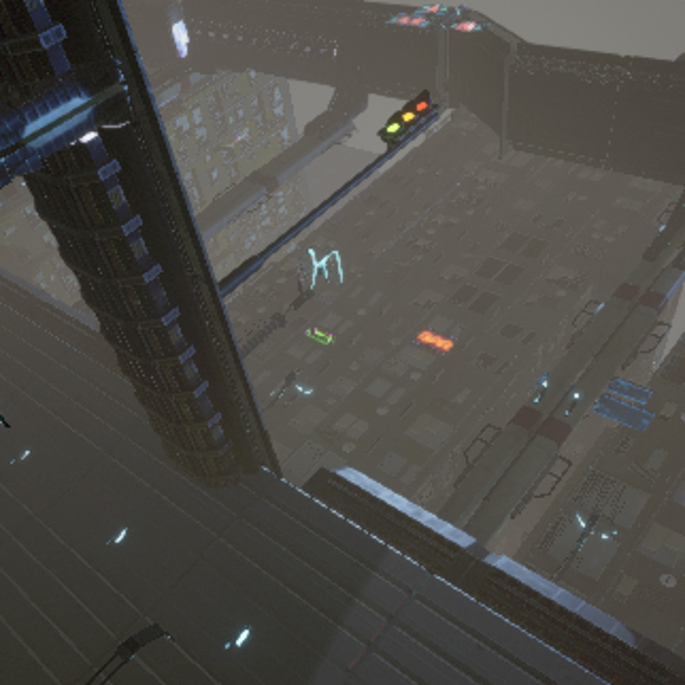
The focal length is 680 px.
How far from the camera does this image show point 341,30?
47.9 m

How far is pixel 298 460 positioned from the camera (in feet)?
115

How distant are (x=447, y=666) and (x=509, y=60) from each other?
32.0 m

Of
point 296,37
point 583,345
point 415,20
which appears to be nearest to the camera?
point 583,345

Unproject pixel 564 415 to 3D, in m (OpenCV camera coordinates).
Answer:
(8.86, 3.09, 27.75)

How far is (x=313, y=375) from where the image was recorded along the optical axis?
131ft

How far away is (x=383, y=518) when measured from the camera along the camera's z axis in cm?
2131

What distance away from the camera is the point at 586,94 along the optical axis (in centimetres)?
3668

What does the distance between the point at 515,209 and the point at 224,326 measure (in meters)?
37.4

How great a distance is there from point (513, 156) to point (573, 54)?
16706 mm

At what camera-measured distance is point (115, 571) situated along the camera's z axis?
2037 cm

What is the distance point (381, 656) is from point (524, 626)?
3.93 meters

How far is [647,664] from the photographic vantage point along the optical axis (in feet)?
55.5

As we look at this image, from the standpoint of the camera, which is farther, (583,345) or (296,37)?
(296,37)

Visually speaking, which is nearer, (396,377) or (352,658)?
(352,658)

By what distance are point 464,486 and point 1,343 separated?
20.8 meters

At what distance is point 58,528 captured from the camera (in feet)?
71.7

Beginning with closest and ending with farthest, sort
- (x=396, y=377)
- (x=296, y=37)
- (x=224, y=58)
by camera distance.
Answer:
1. (x=396, y=377)
2. (x=296, y=37)
3. (x=224, y=58)

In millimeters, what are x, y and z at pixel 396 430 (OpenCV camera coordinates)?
(2906, 5010, 37269)

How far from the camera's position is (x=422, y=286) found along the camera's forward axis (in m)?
46.2

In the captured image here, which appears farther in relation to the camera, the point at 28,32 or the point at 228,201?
the point at 228,201

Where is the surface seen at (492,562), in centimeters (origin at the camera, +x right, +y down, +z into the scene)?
(437, 653, 1967)

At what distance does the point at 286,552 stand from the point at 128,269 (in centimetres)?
953
